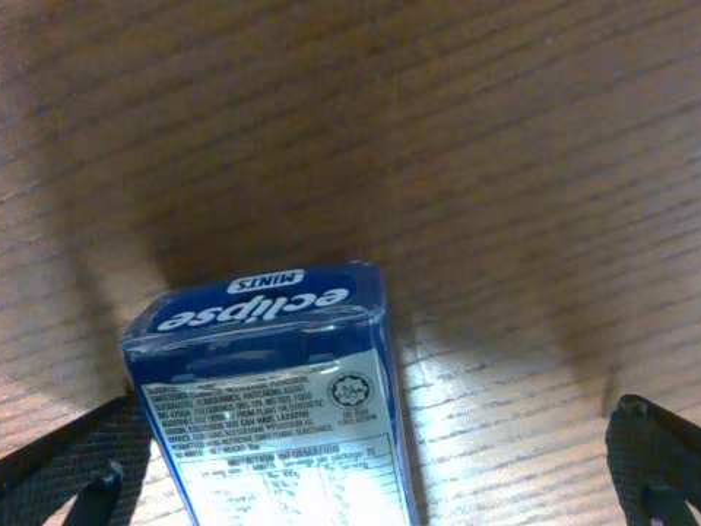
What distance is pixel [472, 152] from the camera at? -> 76mm
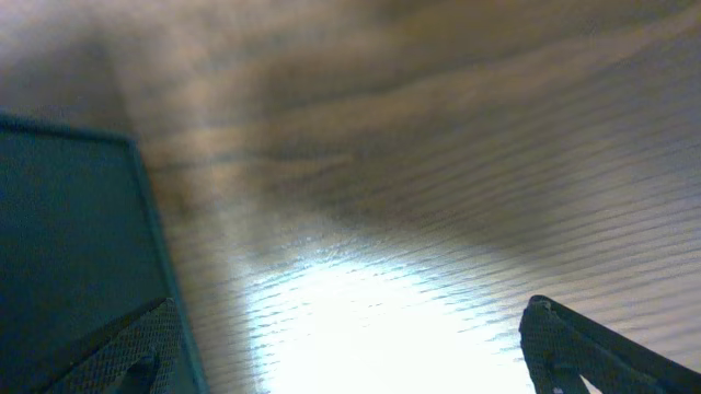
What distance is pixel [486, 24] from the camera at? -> 130mm
